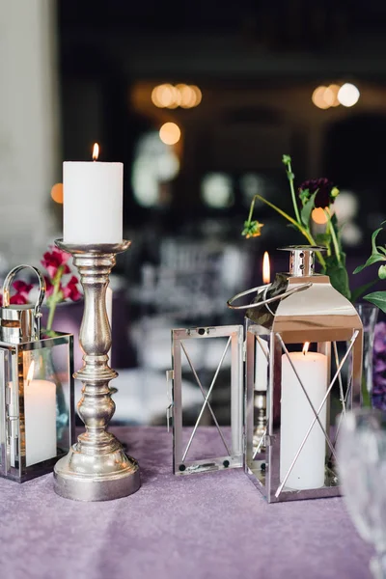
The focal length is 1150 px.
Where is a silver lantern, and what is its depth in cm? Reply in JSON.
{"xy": [283, 383], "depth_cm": 109.5}
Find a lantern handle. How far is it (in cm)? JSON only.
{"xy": [265, 300], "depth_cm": 108.2}
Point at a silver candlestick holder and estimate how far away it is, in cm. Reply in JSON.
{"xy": [96, 403], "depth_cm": 109.6}
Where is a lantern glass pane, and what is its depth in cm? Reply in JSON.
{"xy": [298, 411], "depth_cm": 109.2}
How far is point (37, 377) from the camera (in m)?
1.153
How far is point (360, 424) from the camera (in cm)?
87.6
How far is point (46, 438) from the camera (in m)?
1.152
